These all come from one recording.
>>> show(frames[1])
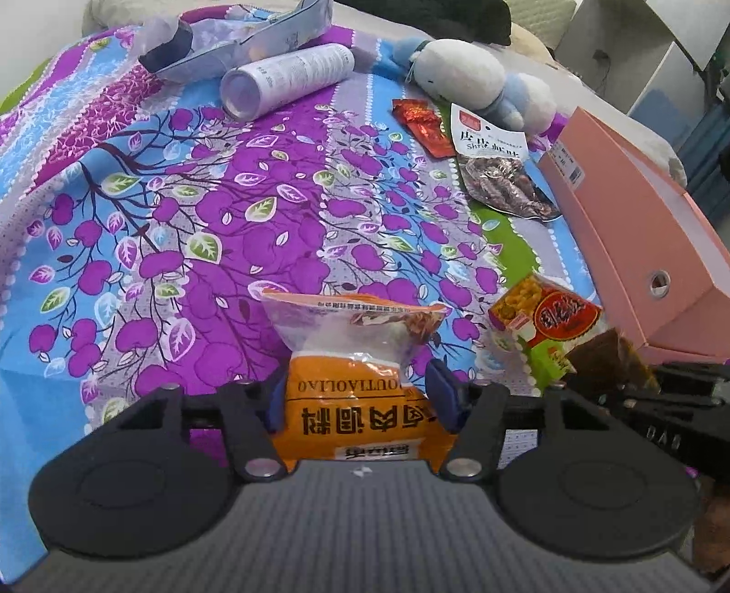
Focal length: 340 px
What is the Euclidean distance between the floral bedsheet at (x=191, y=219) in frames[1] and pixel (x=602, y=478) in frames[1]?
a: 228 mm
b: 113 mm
a

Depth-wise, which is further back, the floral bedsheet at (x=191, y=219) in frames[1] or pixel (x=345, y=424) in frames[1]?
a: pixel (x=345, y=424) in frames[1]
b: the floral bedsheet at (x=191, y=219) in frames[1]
b

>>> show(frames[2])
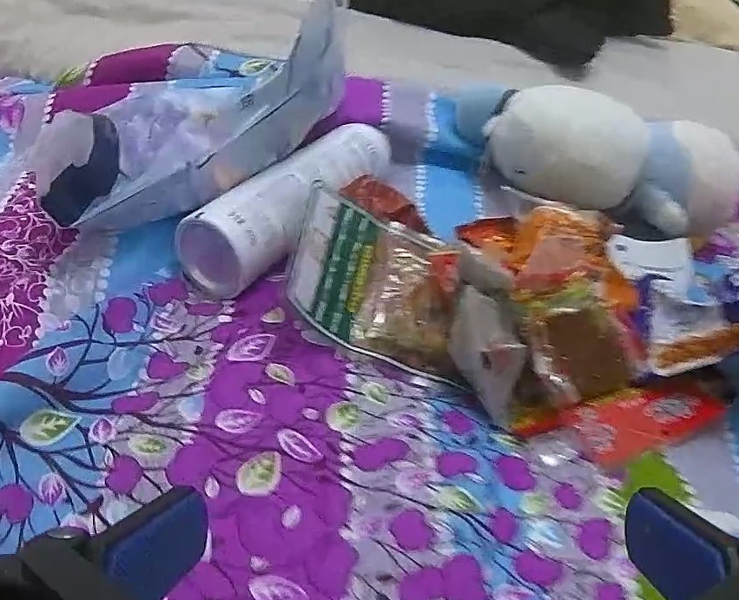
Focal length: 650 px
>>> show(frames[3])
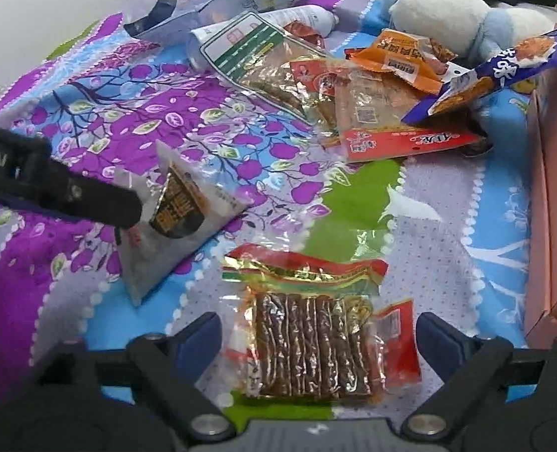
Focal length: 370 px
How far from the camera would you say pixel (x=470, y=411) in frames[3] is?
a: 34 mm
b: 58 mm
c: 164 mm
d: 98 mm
b

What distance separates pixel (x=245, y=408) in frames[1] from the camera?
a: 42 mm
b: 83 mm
b

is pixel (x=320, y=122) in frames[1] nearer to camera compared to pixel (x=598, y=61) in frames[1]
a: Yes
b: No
a

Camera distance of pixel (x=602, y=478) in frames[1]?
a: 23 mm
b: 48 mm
b

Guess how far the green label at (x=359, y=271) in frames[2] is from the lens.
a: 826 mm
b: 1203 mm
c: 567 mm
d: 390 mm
d

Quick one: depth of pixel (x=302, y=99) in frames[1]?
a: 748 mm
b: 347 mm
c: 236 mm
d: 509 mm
b

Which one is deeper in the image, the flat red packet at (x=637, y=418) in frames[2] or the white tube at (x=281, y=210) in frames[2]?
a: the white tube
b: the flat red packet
a

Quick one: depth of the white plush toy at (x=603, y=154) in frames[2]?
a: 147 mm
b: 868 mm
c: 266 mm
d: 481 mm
d

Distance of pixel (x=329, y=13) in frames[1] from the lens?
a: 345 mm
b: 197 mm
a

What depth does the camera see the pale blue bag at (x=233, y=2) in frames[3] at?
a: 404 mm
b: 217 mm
a

